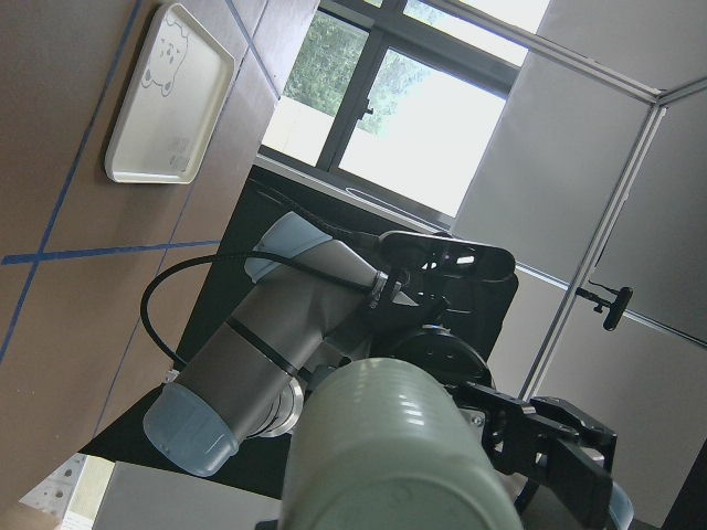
From the viewpoint of this photo, point (358, 77) is 264 cm away.
Point (349, 442) lies at roughly 13 cm from the camera.
Looking at point (63, 314) and point (197, 82), the one further back is point (197, 82).
